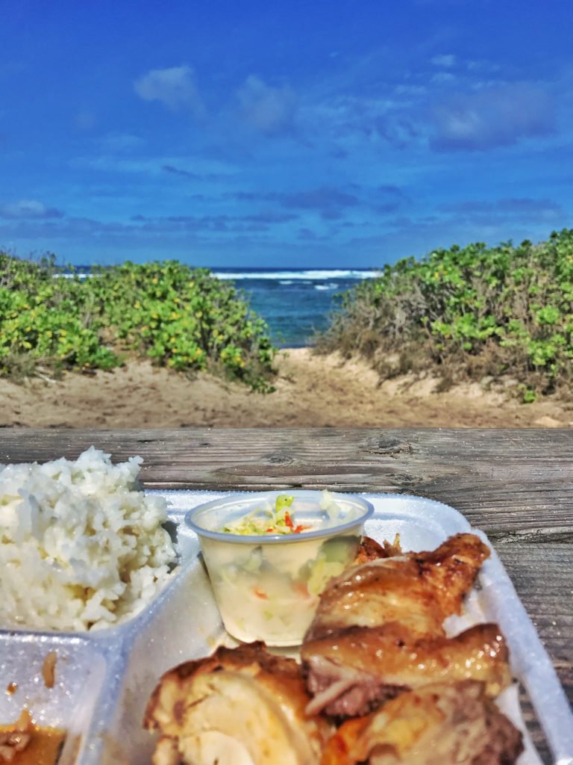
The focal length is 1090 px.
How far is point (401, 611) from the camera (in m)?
0.41
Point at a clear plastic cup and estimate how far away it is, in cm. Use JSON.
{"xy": [277, 561], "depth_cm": 42.1}
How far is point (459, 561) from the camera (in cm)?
41.9
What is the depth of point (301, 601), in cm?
42.1
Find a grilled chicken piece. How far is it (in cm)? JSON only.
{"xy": [397, 665], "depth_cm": 41.0}
